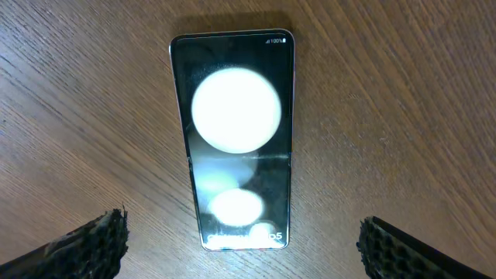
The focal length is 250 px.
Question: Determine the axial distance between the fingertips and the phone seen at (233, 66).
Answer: 0.079 m

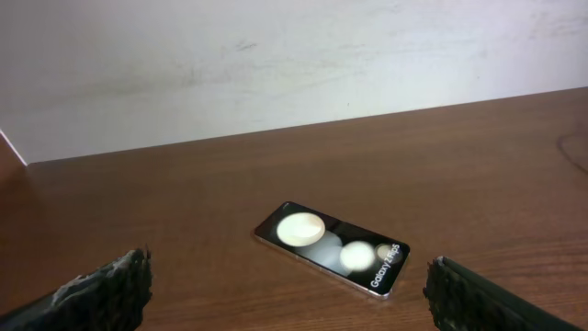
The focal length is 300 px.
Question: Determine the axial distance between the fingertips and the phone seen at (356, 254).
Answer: 0.165 m

